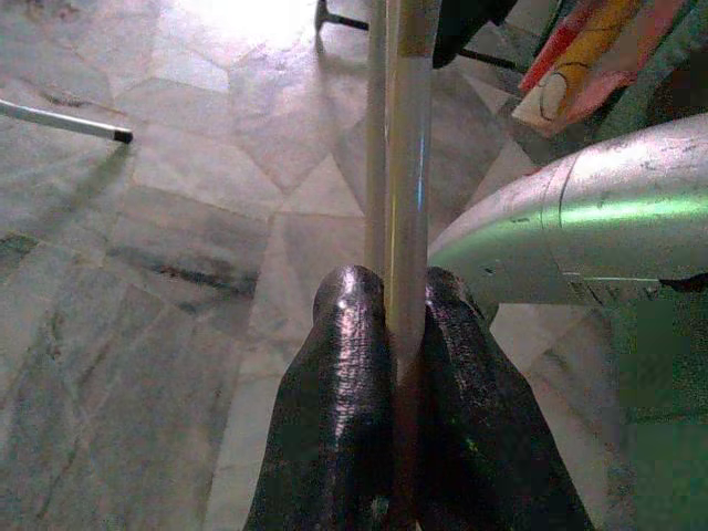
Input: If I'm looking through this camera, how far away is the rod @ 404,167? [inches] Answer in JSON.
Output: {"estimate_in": 2.6}
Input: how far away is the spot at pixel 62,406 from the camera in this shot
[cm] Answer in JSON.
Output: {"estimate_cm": 65.4}
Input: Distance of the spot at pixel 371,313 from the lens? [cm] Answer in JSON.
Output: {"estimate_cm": 6.9}
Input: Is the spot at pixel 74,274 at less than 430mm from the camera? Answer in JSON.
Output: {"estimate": false}
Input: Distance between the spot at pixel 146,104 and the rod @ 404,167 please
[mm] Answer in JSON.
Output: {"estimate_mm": 995}
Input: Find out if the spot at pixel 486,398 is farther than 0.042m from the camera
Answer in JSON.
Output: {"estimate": true}
